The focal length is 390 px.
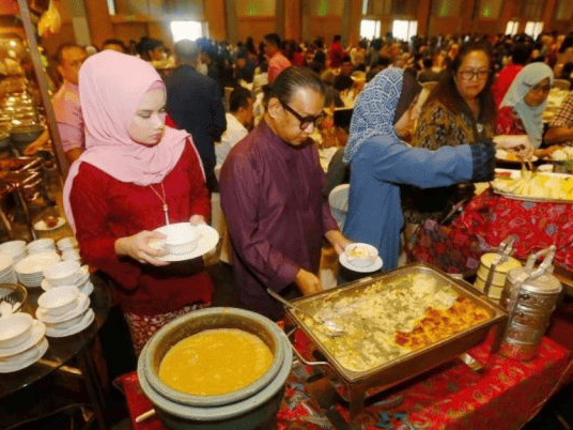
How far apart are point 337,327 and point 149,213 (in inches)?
35.5

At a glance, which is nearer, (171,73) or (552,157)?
(552,157)

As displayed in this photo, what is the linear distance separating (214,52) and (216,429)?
8216mm

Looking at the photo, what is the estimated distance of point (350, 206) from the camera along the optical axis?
209 cm

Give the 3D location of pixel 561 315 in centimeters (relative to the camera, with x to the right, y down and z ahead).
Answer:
(148, 54, 202)

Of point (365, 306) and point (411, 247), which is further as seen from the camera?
point (411, 247)

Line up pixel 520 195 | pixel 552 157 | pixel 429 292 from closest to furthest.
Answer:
pixel 429 292 < pixel 520 195 < pixel 552 157

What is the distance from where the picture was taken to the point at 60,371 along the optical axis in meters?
2.41

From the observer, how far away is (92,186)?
1.48m

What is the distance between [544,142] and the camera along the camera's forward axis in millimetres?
3395

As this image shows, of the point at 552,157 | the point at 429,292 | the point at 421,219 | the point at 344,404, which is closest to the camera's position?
the point at 344,404

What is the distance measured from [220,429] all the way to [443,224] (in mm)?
1802

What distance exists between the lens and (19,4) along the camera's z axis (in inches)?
72.9

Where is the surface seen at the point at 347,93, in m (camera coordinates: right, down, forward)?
(0.97, -1.89, 6.02)

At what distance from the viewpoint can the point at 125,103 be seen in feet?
4.61

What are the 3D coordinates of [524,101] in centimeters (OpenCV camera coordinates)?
(209, -100, 331)

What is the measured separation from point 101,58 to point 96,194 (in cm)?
50

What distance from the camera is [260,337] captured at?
3.12ft

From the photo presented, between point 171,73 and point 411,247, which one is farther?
point 171,73

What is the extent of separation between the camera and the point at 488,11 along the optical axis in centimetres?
2455

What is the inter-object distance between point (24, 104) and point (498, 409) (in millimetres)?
7821

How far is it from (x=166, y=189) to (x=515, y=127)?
3.02 meters

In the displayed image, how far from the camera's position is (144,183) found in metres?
1.58
